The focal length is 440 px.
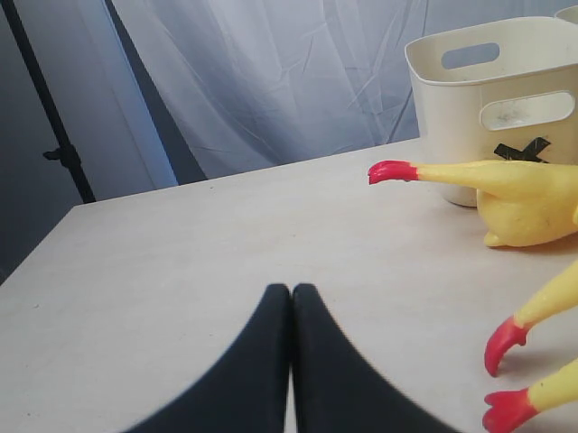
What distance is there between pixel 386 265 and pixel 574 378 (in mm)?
213

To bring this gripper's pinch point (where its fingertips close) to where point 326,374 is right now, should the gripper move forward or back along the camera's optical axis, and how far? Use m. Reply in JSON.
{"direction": "back", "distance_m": 0.045}

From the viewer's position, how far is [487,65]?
62.5 centimetres

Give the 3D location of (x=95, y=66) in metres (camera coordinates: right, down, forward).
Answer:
(-0.420, -0.282, 0.978)

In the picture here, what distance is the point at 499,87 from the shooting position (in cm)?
40.8

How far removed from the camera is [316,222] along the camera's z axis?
0.538 m

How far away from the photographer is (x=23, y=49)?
73.4 cm

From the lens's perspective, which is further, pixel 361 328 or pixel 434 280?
pixel 434 280

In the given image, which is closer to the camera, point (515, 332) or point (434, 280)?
point (515, 332)

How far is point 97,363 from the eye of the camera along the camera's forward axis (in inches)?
16.15

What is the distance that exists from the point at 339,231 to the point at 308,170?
0.188 m

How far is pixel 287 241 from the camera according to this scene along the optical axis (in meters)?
0.517

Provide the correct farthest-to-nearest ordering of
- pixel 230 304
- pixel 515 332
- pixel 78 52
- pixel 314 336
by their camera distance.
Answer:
1. pixel 78 52
2. pixel 230 304
3. pixel 515 332
4. pixel 314 336

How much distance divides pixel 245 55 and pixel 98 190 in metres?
0.560

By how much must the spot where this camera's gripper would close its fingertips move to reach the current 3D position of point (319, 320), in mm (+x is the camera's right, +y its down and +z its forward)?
(5, -5, -25)

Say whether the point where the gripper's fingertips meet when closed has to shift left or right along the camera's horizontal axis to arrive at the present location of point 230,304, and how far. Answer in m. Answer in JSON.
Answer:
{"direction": "left", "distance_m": 0.059}

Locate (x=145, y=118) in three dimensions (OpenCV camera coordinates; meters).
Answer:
(-0.325, -0.176, 1.018)

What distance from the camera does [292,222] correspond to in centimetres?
55.1

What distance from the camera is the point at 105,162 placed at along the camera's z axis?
1.101 metres

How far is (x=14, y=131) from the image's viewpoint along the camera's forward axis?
1070 mm

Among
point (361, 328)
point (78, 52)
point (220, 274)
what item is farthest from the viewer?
point (78, 52)

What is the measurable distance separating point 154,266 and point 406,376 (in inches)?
12.78

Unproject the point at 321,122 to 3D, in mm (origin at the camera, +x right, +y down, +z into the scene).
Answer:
(66, -144, 867)

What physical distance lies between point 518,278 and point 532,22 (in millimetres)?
367

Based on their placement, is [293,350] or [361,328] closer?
[293,350]

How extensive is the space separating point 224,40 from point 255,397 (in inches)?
32.27

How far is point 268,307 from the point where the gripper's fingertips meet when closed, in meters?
0.021
